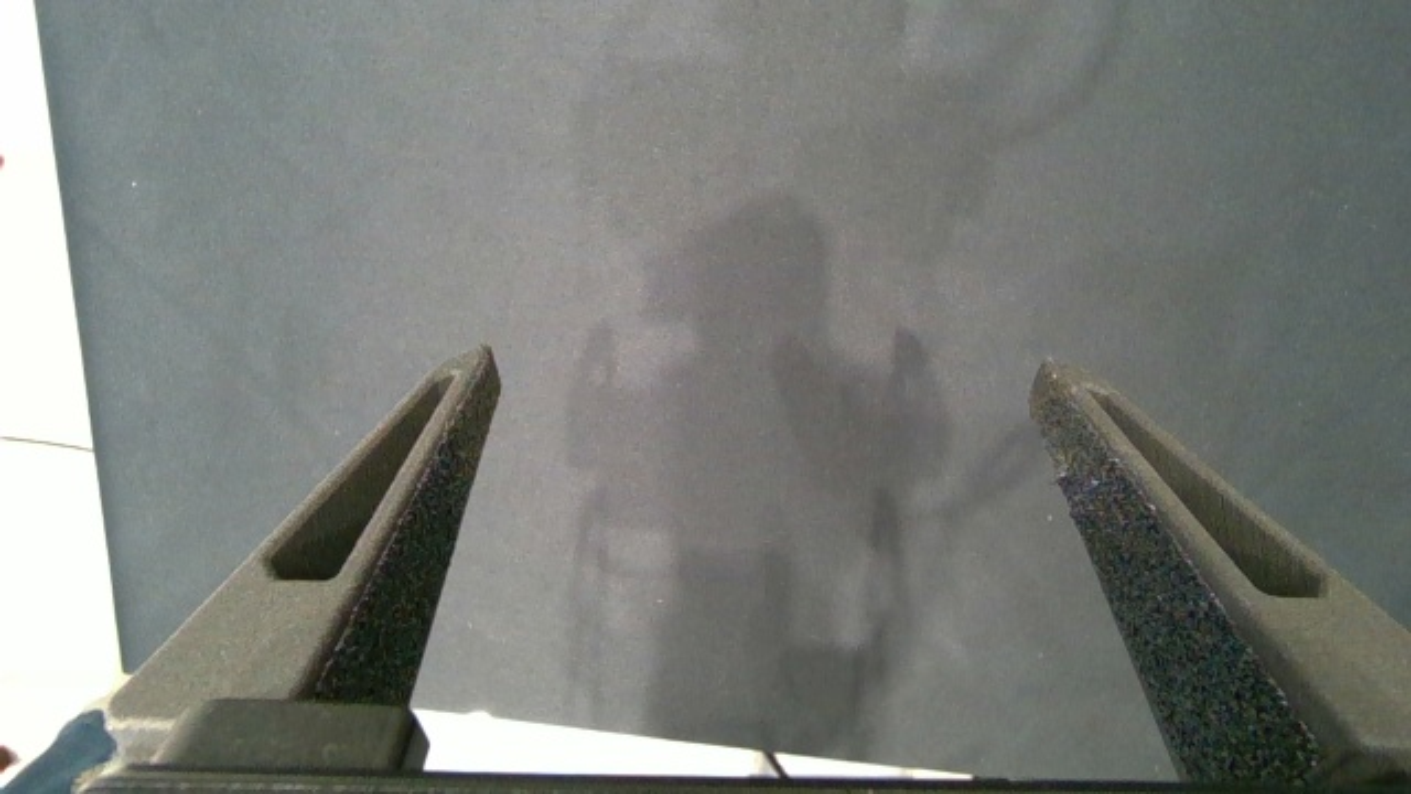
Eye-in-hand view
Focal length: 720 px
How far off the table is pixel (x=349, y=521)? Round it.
Approximately 17cm.

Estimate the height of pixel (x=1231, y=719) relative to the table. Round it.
Approximately 18cm.

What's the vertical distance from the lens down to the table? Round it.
Approximately 25cm.

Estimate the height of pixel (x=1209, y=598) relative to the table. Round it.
Approximately 17cm.

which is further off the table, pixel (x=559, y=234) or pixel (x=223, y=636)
Pixel (x=223, y=636).

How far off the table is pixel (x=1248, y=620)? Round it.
Approximately 18cm.

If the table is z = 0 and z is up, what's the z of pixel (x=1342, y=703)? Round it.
Approximately 18cm.

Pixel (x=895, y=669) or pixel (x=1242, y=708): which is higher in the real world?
Pixel (x=1242, y=708).

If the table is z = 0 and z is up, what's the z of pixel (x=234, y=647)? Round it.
Approximately 19cm.

